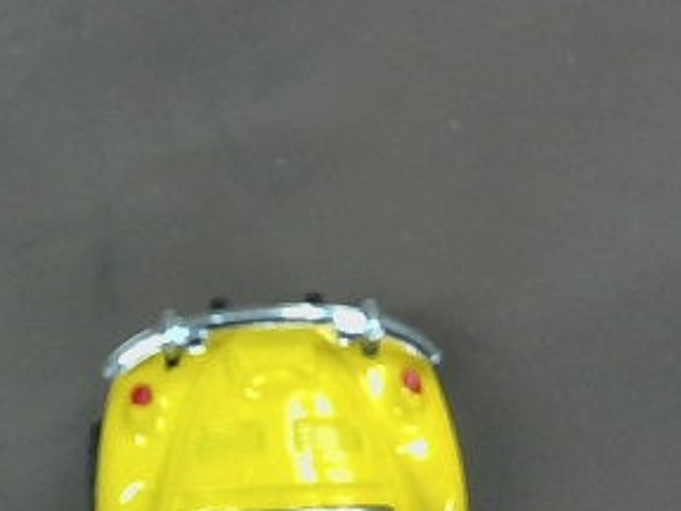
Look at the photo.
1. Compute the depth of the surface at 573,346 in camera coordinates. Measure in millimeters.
161 mm.
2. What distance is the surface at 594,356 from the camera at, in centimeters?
16 cm.
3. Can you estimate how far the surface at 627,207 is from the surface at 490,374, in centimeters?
3 cm.
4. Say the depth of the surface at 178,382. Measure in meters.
0.14 m.
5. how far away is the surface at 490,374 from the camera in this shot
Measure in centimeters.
16 cm.
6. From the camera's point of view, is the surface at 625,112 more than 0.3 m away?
Nope.
